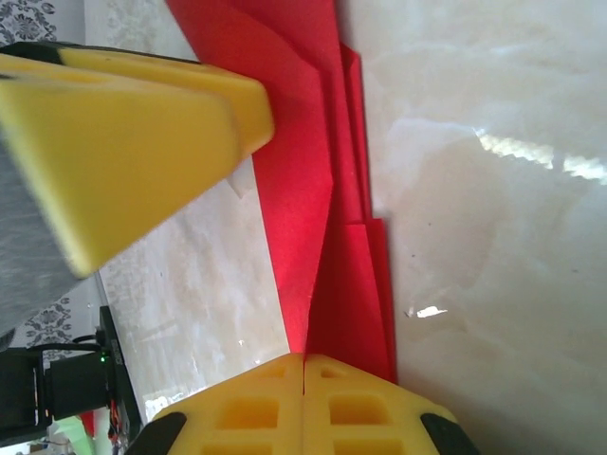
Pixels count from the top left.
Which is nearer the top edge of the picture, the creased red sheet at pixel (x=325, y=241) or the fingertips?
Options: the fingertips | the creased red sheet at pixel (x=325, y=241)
the creased red sheet at pixel (x=325, y=241)
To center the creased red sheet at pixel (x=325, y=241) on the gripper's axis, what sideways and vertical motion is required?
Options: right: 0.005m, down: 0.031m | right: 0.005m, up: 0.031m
right: 0.005m, up: 0.031m
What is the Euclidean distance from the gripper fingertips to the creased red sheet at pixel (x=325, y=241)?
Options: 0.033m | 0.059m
0.033m
